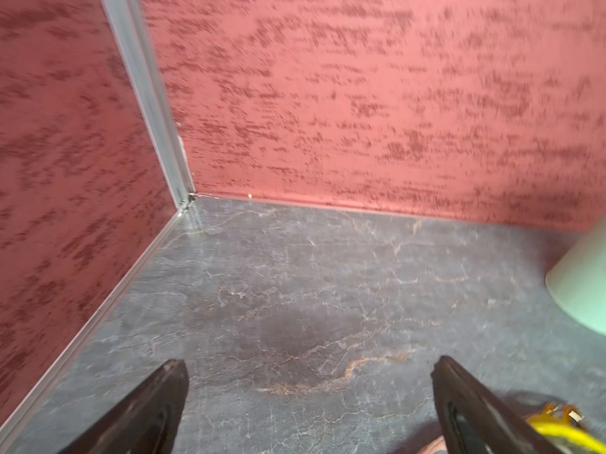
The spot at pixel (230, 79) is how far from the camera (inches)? 16.1
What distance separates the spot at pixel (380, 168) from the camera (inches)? 18.2
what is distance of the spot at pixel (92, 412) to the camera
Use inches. 9.9
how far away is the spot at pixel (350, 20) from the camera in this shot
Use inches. 13.4
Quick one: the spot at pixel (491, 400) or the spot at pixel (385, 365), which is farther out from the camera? spot at pixel (385, 365)
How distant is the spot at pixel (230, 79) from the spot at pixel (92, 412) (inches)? 16.9
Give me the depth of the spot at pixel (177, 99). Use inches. 17.4
